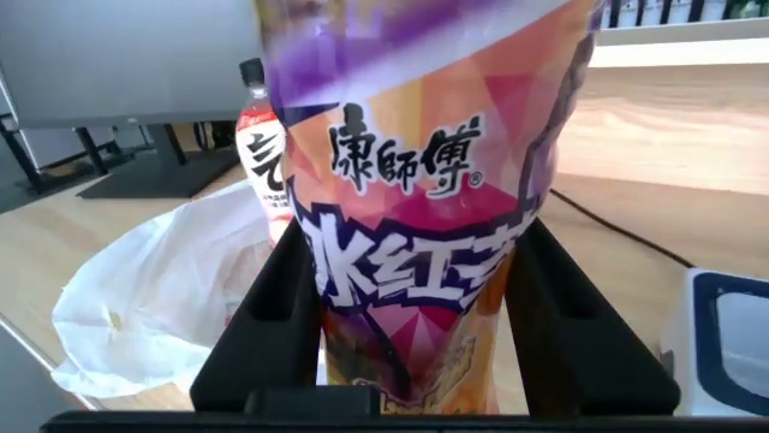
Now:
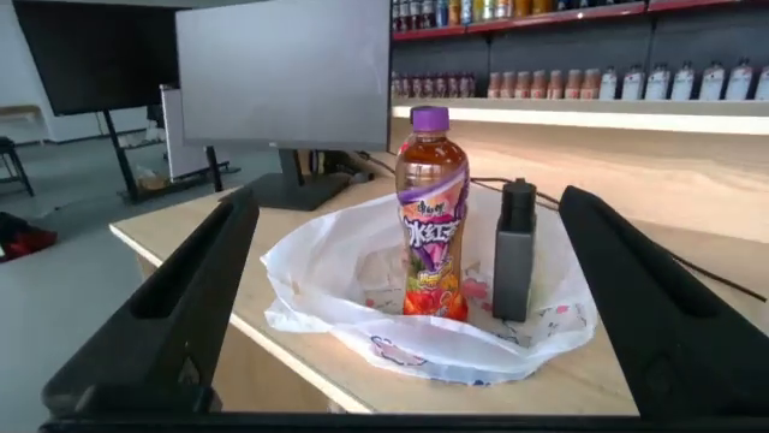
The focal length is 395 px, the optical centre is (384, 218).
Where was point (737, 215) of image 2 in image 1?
[652, 158]
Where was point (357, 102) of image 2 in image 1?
[224, 59]
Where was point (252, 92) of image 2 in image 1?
[95, 55]
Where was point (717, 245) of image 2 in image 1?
[634, 193]
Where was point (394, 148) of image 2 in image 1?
hidden
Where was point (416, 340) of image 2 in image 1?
hidden
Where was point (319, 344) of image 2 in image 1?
[152, 393]
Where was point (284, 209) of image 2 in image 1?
[152, 199]
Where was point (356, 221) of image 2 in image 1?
[210, 216]
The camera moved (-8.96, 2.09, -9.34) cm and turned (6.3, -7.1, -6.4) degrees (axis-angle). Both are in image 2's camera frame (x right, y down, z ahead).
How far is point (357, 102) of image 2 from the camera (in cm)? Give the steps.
In image 1: (224, 59)
Lens distortion: small
Without the rotation = (224, 59) rotated by (-6.3, 7.1, 6.4) degrees = (298, 100)
Parallax in x = 298 - 357 = -59 px
Pixels from centre = 298 - 384 = -86 px
Depth = (focal length * move right - pixels from centre * move ahead) / parallax = (395 * (-8.96) - (-86) * (-9.34)) / (-59) = (-3539.2 - 803.24) / (-59) = -4342.44 / (-59) = 73.6 cm
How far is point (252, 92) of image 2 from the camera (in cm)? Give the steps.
In image 1: (95, 55)
Lens distortion: small
Without the rotation = (95, 55) rotated by (-6.3, 7.1, 6.4) degrees = (188, 89)
Parallax in x = 188 - 252 = -64 px
Pixels from centre = 188 - 384 = -196 px
Depth = (focal length * move right - pixels from centre * move ahead) / parallax = (395 * (-8.96) - (-196) * (-9.34)) / (-64) = (-3539.2 - 1830.64) / (-64) = -5369.84 / (-64) = 83.9 cm
